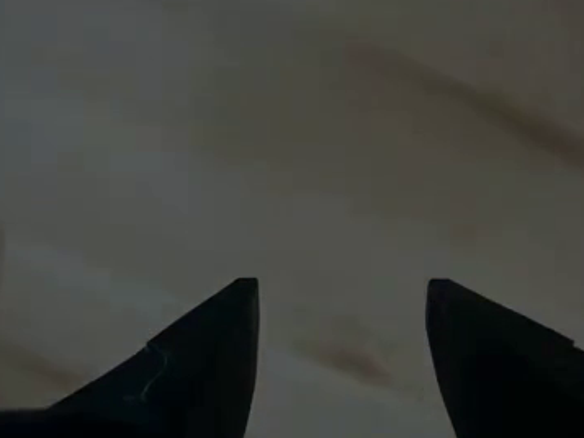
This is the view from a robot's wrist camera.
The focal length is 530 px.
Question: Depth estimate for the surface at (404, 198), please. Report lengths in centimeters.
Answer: Approximately 15.1 centimeters

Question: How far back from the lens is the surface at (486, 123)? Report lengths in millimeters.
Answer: Approximately 141 millimeters

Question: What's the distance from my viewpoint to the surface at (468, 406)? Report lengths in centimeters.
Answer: Approximately 8.7 centimeters

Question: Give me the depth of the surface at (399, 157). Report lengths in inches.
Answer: Approximately 5.8 inches

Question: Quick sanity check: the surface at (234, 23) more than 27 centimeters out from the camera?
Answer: No

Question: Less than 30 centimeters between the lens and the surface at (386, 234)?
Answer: Yes

